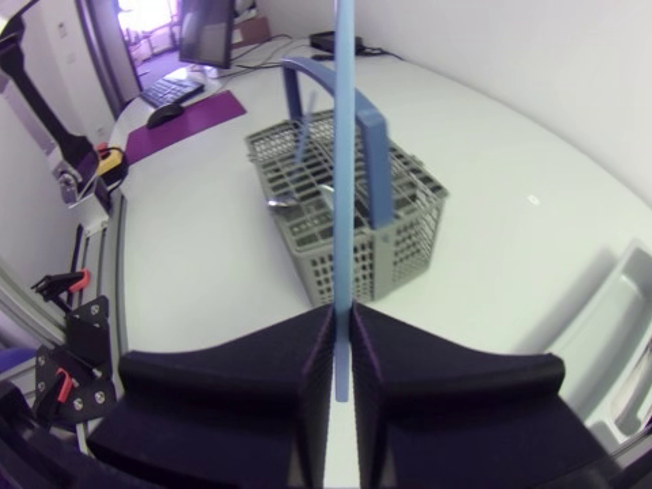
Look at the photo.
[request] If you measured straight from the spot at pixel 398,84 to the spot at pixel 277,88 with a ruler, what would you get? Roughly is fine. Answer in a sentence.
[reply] Between the spot at pixel 398,84 and the spot at pixel 277,88, the distance is 34 centimeters.
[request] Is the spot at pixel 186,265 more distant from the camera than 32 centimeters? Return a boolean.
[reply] true
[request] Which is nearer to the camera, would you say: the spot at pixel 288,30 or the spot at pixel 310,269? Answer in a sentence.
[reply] For the spot at pixel 288,30 versus the spot at pixel 310,269, closer to the camera is the spot at pixel 310,269.
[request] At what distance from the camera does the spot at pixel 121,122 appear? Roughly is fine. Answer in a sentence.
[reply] In this image, the depth of the spot at pixel 121,122 is roughly 87 centimeters.
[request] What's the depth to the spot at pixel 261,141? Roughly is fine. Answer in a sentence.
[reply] From where the picture was taken, the spot at pixel 261,141 is about 36 centimeters away.
